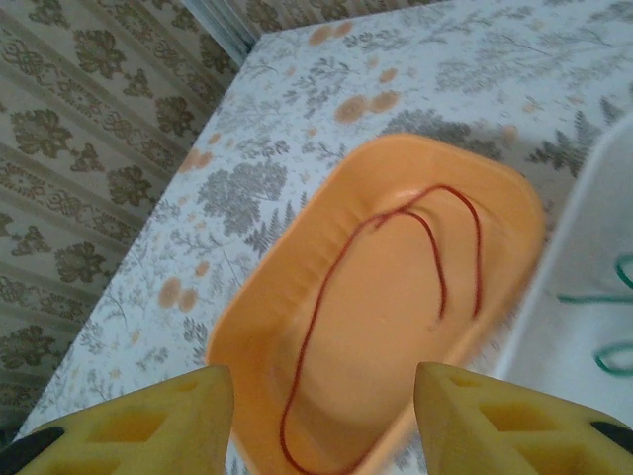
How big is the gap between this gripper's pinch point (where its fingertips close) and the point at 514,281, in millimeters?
148

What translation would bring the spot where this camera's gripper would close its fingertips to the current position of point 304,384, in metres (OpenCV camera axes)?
(-0.014, 0.084, 0.219)

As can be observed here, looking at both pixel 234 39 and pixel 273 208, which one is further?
pixel 234 39

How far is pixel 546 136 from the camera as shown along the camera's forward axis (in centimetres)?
29.8

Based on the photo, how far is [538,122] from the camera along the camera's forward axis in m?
0.307

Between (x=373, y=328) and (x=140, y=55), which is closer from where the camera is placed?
(x=373, y=328)

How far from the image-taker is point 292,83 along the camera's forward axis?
1.726ft

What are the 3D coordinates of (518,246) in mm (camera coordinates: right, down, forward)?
(137, 7, 263)

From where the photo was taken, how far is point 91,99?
0.557 m

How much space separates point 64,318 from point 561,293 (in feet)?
2.163

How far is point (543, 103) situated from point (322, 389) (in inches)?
11.43

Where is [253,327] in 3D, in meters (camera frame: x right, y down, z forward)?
(-0.054, 0.074, 0.320)

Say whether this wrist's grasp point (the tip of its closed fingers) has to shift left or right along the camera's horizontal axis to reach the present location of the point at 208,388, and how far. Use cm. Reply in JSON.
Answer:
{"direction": "left", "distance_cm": 2.4}

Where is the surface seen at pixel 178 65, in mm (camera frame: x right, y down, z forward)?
(-234, -284, 636)

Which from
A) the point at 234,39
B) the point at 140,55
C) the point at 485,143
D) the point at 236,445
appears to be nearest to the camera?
the point at 236,445

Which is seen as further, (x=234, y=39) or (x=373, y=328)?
(x=234, y=39)

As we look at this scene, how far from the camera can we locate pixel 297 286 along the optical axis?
1.091 ft

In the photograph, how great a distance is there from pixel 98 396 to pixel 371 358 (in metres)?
0.355

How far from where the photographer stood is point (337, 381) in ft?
0.975

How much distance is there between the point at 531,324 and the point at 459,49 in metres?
0.304

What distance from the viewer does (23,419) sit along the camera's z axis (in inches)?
22.90

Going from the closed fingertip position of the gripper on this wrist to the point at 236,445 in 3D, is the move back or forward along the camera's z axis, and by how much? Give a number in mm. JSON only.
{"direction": "forward", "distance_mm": 154}

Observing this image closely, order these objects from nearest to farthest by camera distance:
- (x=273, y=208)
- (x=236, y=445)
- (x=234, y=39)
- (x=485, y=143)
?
1. (x=236, y=445)
2. (x=485, y=143)
3. (x=273, y=208)
4. (x=234, y=39)

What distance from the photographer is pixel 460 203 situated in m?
0.301

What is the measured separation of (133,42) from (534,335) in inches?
25.49

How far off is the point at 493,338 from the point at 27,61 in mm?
623

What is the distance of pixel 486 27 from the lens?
381 mm
